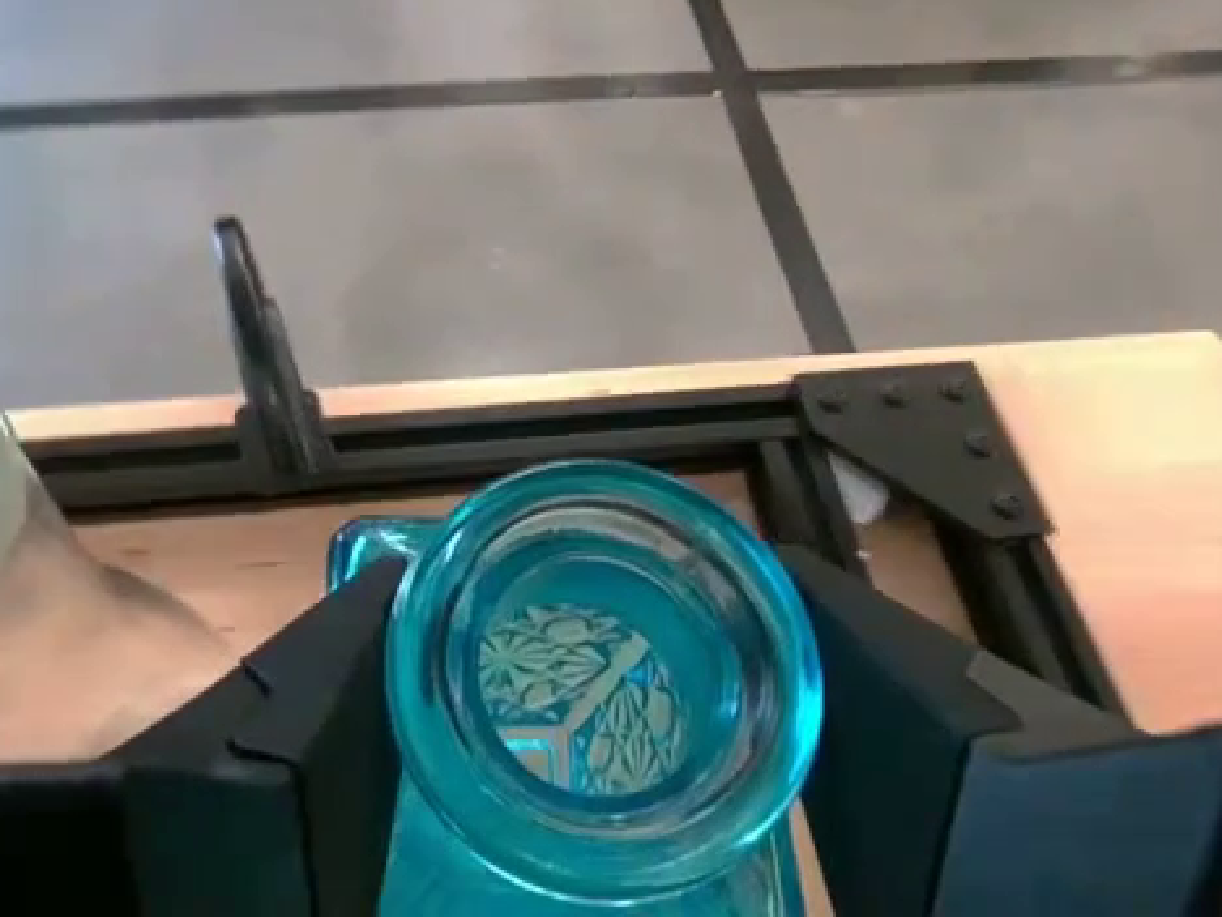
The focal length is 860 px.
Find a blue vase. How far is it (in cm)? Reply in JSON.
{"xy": [604, 672], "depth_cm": 9.6}
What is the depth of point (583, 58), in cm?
181.2
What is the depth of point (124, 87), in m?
1.727
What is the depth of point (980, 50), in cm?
185.9
